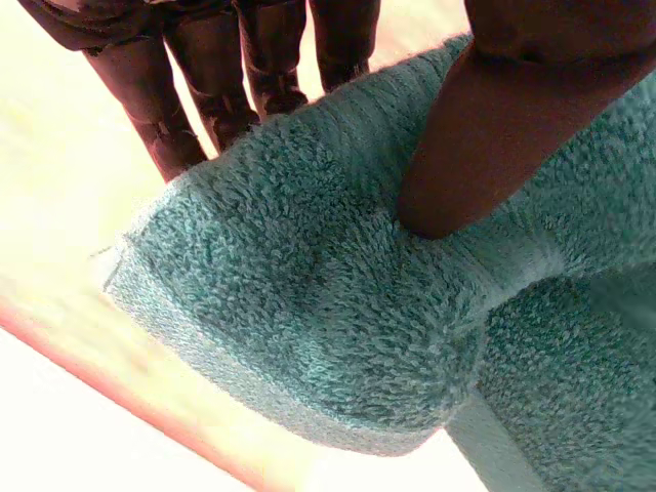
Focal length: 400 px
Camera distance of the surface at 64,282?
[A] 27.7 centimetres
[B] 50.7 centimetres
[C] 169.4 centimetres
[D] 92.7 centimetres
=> [B]
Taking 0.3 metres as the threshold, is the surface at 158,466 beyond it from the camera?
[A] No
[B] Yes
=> [B]
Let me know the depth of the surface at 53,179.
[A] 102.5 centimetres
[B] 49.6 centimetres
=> [B]
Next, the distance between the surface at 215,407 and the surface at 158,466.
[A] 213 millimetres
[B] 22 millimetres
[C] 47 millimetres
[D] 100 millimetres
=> [D]
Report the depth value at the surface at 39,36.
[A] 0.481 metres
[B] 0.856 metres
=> [A]
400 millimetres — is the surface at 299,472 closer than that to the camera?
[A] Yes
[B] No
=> [B]
